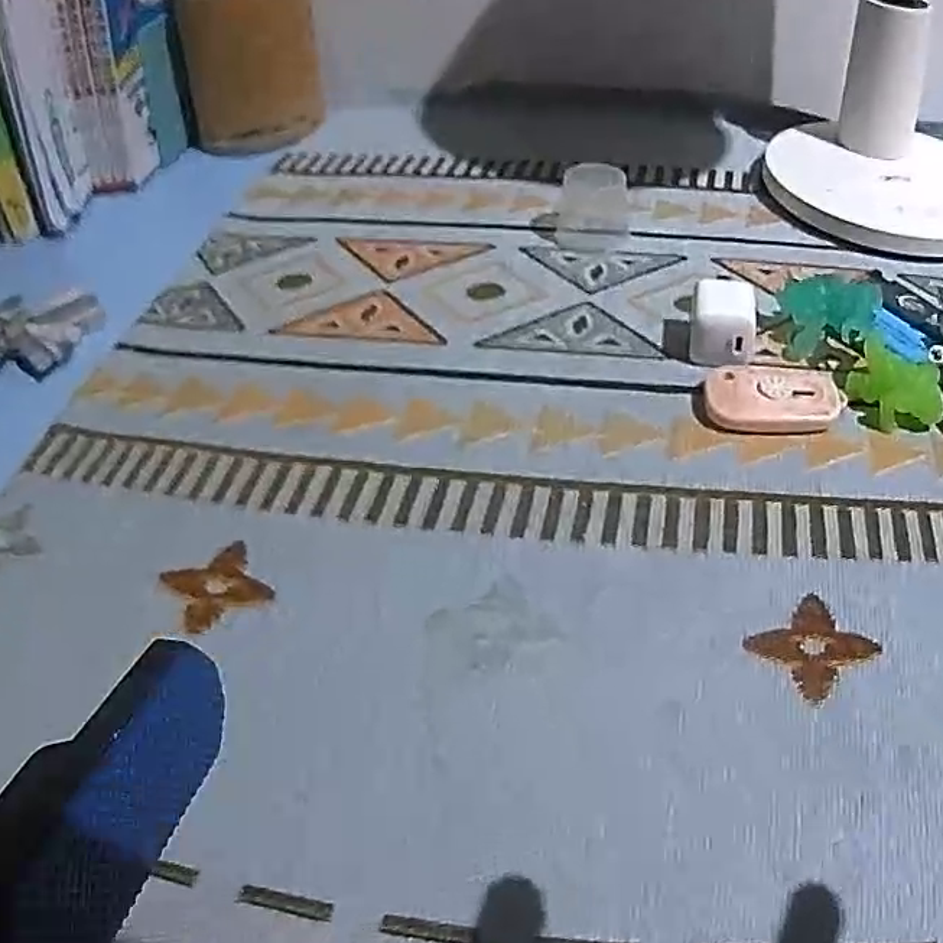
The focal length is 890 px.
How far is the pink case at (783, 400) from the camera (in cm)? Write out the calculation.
True span ~ 5.9 cm
Edge pixels: (702, 400), (844, 400)
Span in the image = 844 - 702 = 142 px
Depth = focal length * true span / span in the image = 890 * 5.9 / 142 = 37.0 cm
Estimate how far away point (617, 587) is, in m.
0.292
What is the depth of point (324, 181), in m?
0.525
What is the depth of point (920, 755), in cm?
23.9
